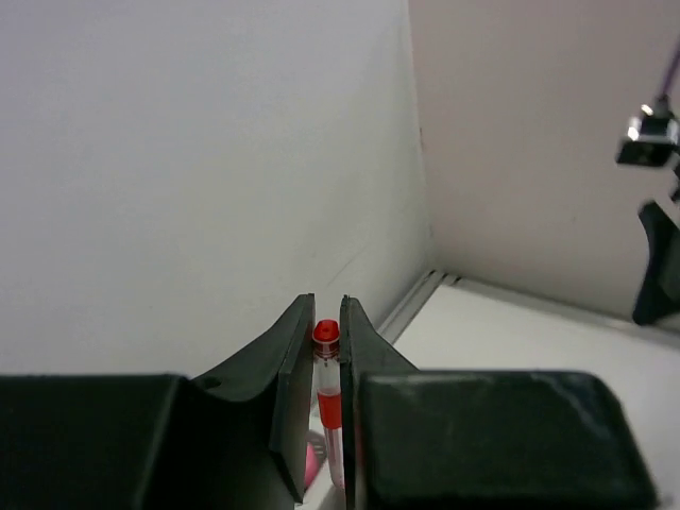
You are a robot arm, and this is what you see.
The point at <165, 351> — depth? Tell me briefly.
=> About 45 cm.
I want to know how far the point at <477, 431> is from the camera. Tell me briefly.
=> Estimated at 3 cm.
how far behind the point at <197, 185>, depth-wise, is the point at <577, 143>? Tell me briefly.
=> The gap is 21 cm.
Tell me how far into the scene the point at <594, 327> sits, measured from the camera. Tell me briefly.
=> 69 cm or so.
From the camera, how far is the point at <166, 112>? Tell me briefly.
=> 40 cm from the camera.
